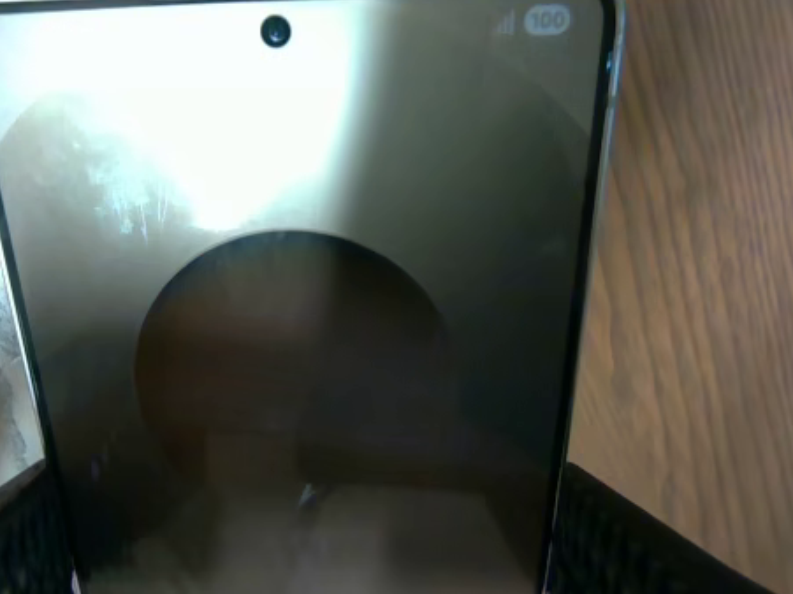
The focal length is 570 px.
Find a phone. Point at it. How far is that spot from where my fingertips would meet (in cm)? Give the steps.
Where the fingertips would meet: pixel (314, 495), depth ≈ 9.5 cm
Phone: pixel (294, 160), depth ≈ 6.7 cm
Forward = object depth − fingertip depth = 6.7 − 9.5 = -2.8 cm
Right of the fingertips ≈ -0.2 cm
Down from the fingertips ≈ -4.9 cm
Total distance = √(forward² + right² + down²) = √((-2.8)² + (-0.2)² + (-4.9)²) = 5.6 cm
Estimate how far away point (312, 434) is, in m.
0.079
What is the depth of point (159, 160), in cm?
6.7
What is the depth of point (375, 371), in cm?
7.5
